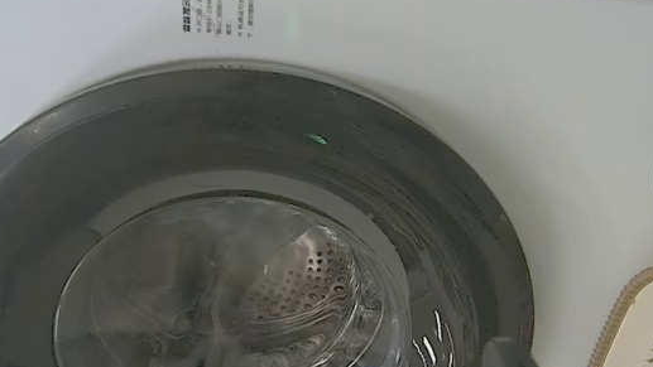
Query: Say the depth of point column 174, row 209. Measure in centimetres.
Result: Approximately 47.5 centimetres
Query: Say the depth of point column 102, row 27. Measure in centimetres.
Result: Approximately 41.4 centimetres
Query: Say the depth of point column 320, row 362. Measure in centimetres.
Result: Approximately 58.6 centimetres
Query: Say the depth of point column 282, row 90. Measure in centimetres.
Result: Approximately 39.7 centimetres
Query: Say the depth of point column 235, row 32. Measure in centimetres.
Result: Approximately 42.4 centimetres
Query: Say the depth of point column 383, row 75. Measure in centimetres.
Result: Approximately 44.4 centimetres
